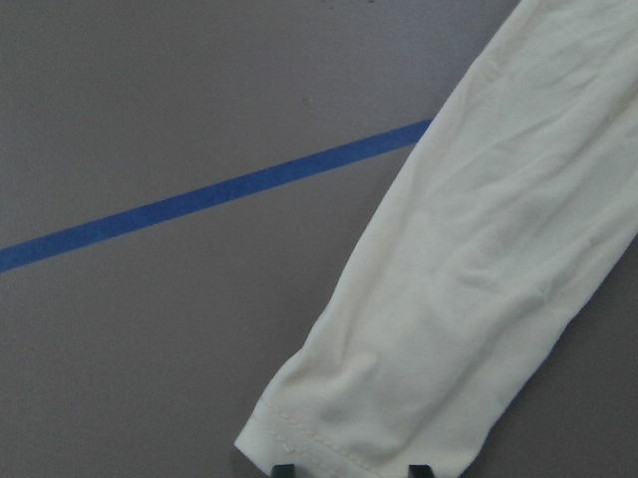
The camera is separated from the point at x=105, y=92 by 0.218 metres.
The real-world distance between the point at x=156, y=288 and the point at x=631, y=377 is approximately 0.189 metres.
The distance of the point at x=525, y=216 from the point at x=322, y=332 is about 0.098 metres.
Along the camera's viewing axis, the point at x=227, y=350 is 0.179 metres out.
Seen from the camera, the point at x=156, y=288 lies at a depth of 0.186 metres.
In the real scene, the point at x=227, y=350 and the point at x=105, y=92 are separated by 0.136 metres, point to point.
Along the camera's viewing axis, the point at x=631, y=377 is 0.177 metres out.
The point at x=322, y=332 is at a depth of 0.175 metres.
